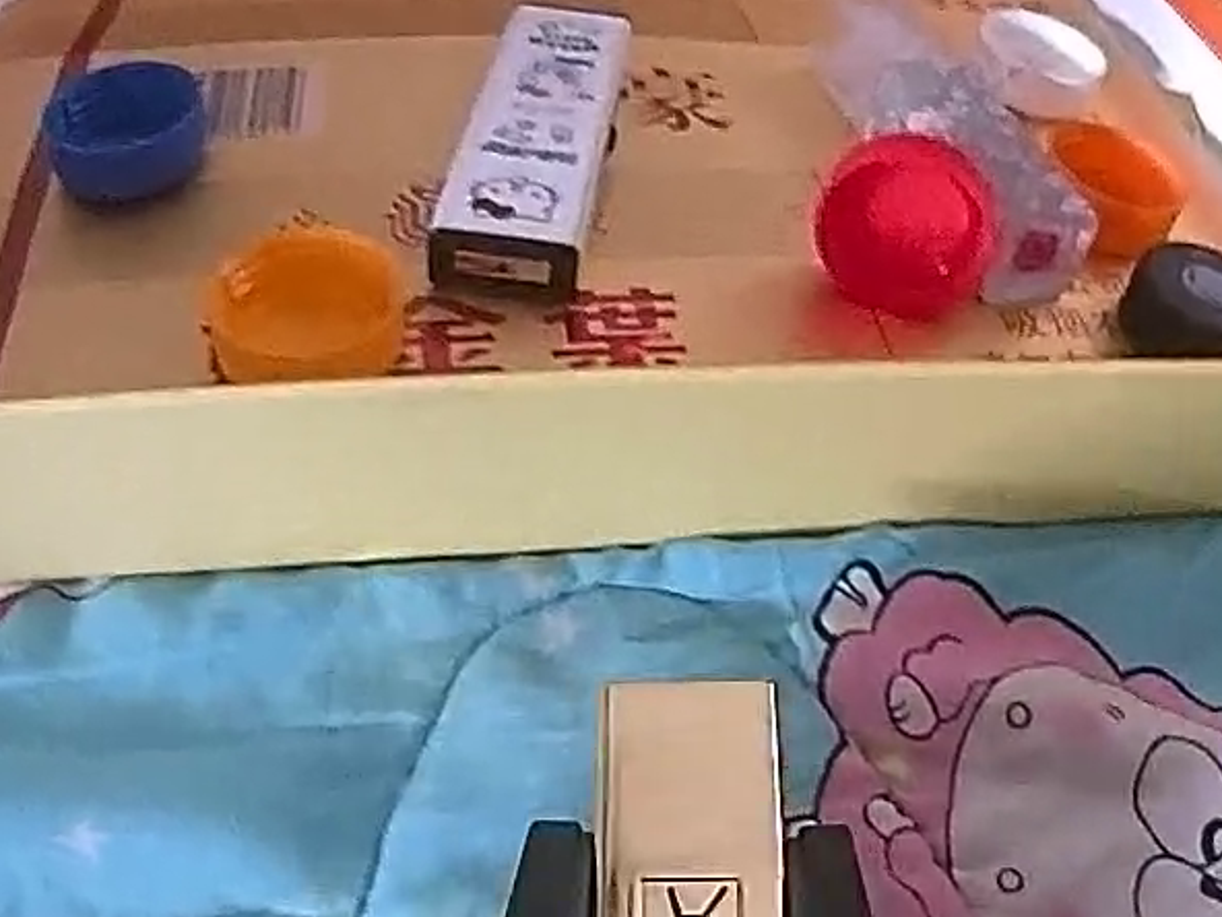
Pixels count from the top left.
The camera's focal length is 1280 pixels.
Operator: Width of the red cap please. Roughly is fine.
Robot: 3 centimeters
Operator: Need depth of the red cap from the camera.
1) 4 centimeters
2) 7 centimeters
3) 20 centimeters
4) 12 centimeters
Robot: 3
